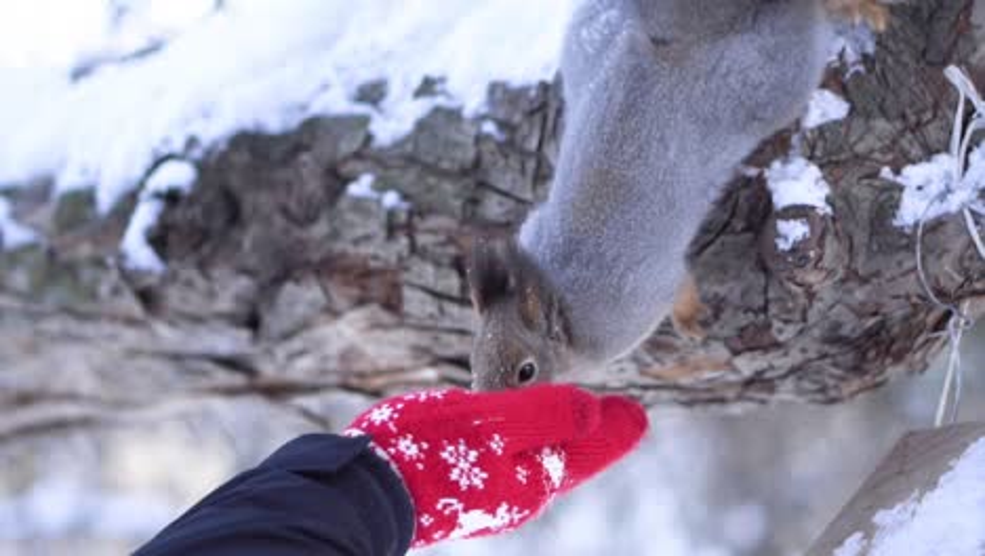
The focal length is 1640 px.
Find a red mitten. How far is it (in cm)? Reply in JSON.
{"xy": [497, 451], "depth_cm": 87.6}
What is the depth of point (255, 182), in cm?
112.4
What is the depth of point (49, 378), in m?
1.30
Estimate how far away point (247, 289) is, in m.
1.15
